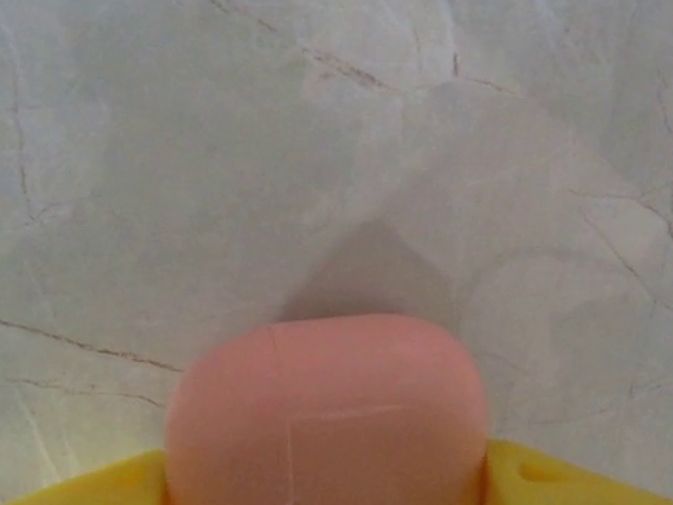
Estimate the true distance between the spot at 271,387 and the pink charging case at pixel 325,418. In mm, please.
7 mm.
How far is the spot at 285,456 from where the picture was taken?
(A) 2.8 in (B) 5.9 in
(A) 2.8 in
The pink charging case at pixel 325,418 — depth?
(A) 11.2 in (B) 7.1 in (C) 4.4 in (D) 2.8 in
(D) 2.8 in
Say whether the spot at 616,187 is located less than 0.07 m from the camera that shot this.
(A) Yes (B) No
(B) No
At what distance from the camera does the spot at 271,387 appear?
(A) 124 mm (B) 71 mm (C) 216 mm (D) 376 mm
(B) 71 mm
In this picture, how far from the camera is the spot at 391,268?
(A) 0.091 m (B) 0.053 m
(A) 0.091 m
